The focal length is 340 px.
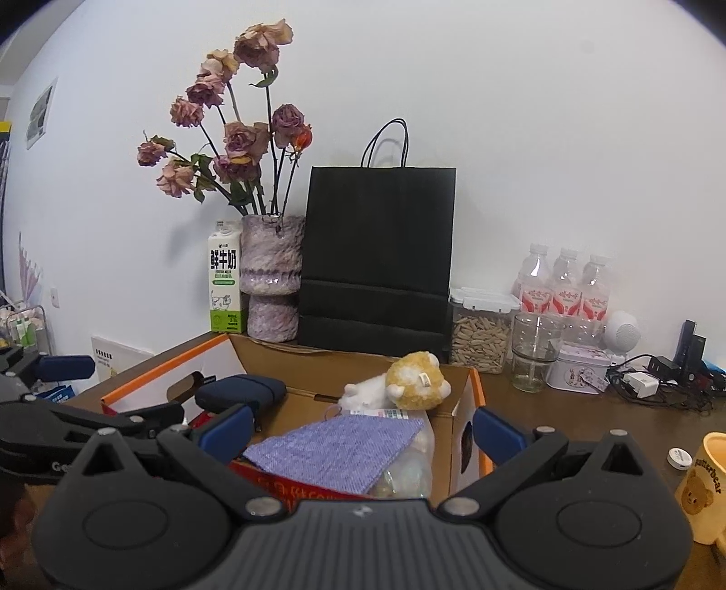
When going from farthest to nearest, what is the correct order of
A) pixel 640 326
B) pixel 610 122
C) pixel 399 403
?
pixel 640 326, pixel 610 122, pixel 399 403

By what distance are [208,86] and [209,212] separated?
0.391 metres

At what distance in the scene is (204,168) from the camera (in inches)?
21.87

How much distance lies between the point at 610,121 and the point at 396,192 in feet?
1.619

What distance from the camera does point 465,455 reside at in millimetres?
274

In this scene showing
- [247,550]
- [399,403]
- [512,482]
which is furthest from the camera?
[399,403]

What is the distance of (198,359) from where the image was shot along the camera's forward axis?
380 millimetres

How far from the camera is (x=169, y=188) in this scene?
486 millimetres

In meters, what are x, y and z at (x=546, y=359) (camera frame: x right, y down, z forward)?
(0.292, 0.051, 0.484)

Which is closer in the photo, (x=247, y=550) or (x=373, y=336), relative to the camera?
(x=247, y=550)

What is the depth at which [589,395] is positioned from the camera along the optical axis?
45.8 cm

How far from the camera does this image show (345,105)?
588 millimetres

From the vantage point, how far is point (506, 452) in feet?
0.337

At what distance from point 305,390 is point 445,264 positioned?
0.280m

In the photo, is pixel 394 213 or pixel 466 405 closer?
pixel 466 405

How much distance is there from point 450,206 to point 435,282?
4.80 inches

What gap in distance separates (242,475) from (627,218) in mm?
739

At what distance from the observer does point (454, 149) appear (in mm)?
561

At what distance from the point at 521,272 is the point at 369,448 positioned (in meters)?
0.464

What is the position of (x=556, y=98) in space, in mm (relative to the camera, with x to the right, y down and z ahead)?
(380, -453, 470)

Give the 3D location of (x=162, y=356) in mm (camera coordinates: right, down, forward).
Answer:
(-362, 53, 528)

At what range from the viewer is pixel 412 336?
0.552m
